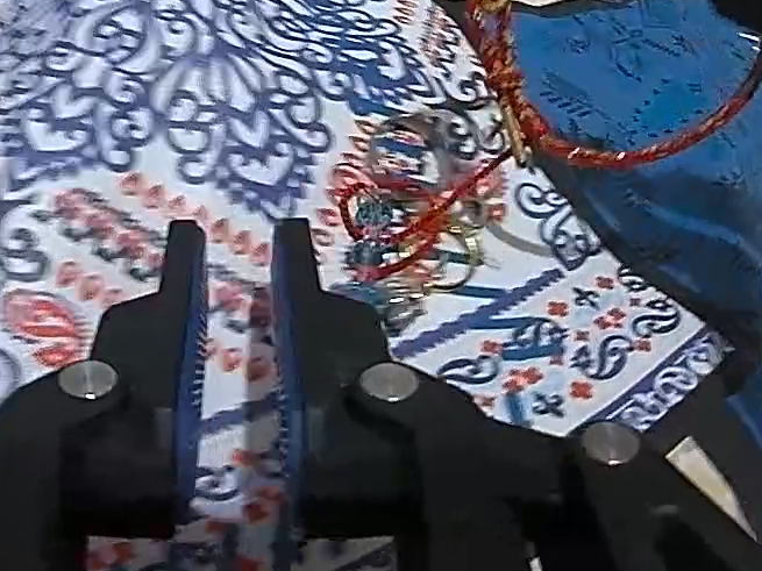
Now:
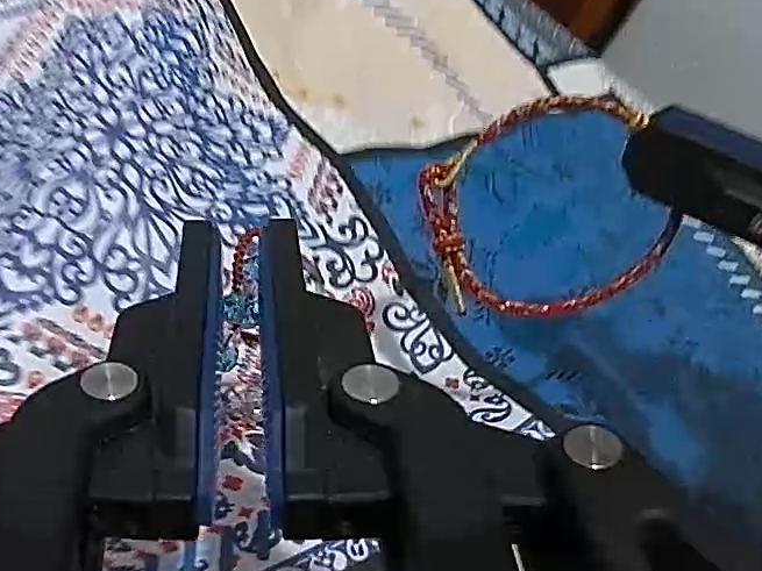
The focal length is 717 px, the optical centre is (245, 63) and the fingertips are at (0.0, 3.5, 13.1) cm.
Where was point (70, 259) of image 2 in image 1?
[120, 110]
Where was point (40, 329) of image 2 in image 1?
[76, 204]
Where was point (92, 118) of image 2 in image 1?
out of view
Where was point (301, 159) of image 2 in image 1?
[407, 4]
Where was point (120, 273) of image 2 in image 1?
[187, 127]
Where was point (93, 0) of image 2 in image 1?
out of view
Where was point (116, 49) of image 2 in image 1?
out of view
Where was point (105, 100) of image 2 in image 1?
out of view
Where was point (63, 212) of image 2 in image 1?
[112, 48]
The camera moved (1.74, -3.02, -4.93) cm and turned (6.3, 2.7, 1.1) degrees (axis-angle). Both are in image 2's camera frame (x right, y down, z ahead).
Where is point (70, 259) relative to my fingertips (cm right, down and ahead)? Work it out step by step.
In image 1: (120, 110)
Lens distortion: too large to triangulate
Estimated depth: about 20.0 cm
Right of the camera: about -5.1 cm
Down from the camera: about 5.7 cm
Offset = (right, down, depth) - fingertips = (-5.1, 5.7, 20.0) - (0.0, 3.5, 13.1) = (-5.1, 2.2, 6.9) cm
Would the fingertips close on that exact spot? no
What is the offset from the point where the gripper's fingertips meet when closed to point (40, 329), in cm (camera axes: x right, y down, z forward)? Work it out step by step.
In image 1: (76, 204)
Lens distortion: too large to triangulate
Estimated depth: about 18.3 cm
Right of the camera: about -5.7 cm
Down from the camera: about 7.4 cm
Offset = (right, down, depth) - fingertips = (-5.7, 7.4, 18.3) - (0.0, 3.5, 13.1) = (-5.7, 3.9, 5.2) cm
Would the fingertips close on that exact spot? no
